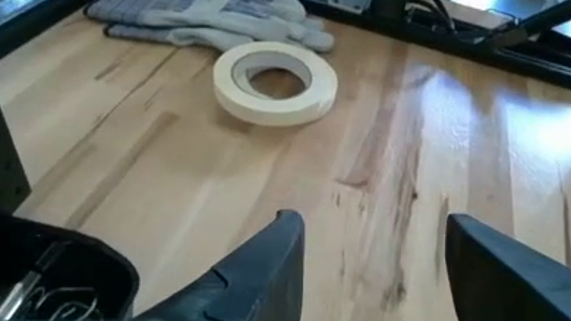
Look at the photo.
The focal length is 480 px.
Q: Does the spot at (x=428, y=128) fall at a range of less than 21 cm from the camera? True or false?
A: False
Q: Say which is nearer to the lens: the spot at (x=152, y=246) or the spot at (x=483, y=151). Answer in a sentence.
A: The spot at (x=152, y=246) is closer.
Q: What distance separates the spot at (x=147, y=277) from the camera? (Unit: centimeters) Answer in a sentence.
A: That's 35.2 cm.
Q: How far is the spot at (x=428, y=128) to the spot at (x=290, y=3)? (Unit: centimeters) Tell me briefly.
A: Looks like 25.2 cm.
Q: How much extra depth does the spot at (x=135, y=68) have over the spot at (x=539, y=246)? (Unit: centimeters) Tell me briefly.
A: About 12.1 cm further away.
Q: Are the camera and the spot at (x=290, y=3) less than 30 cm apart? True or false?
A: False
